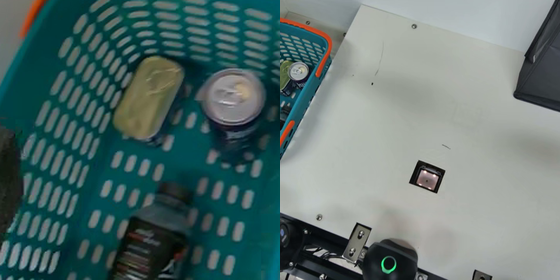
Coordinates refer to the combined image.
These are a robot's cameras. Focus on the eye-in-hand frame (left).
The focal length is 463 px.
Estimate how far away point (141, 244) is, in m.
0.46
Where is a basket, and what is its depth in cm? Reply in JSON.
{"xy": [58, 160], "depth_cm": 47.8}
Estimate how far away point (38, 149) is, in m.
0.45
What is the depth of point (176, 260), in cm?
45.6
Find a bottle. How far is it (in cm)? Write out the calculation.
Pixel: (147, 266)
Opposite edges: (117, 253), (174, 276)
Size in the image = √((174 - 117)² + (276 - 253)²) = 61 px
Real size ≈ 6.0 cm
Distance = focal length · real size / size in the image = 463 · 6.0 / 61 = 45.5 cm
